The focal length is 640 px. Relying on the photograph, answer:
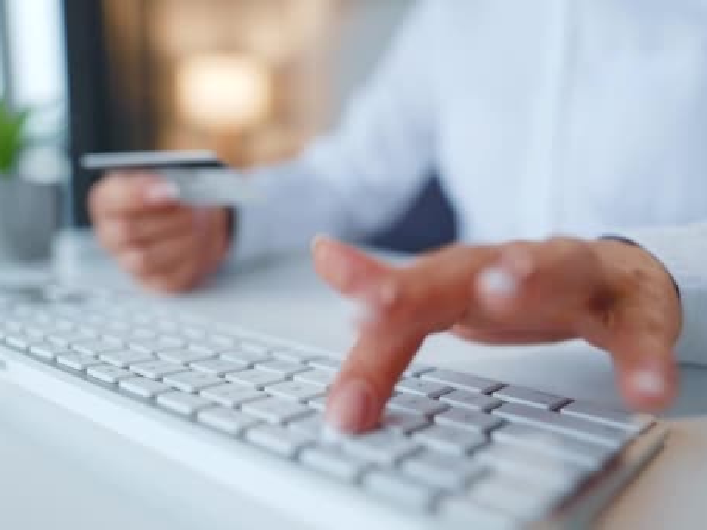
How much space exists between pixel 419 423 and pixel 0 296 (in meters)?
0.37

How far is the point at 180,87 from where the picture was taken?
2.29 meters

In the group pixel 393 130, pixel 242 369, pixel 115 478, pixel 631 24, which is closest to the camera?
pixel 115 478

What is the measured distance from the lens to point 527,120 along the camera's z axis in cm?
82

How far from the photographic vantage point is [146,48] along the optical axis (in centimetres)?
155

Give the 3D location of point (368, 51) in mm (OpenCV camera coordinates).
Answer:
(46, -666, 1991)

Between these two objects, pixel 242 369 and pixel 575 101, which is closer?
pixel 242 369

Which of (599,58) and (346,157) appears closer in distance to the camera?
(599,58)

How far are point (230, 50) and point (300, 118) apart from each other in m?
0.40

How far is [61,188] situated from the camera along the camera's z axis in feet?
2.55

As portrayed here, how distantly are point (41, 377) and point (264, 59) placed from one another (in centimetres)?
258

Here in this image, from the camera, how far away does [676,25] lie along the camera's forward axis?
2.18 feet

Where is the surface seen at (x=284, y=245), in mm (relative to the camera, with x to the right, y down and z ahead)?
(-95, -27, 871)

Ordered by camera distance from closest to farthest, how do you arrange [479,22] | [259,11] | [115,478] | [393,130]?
[115,478], [479,22], [393,130], [259,11]

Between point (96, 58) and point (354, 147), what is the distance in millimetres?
413

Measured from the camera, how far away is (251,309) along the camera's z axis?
54cm

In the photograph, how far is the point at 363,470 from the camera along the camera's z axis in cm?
20

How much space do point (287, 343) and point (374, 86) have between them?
0.84 m

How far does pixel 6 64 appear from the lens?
50.0 inches

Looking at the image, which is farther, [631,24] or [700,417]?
[631,24]

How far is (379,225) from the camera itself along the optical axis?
3.74 feet

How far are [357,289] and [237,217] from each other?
567mm

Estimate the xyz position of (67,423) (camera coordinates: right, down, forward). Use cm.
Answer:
(-13, 7, 29)
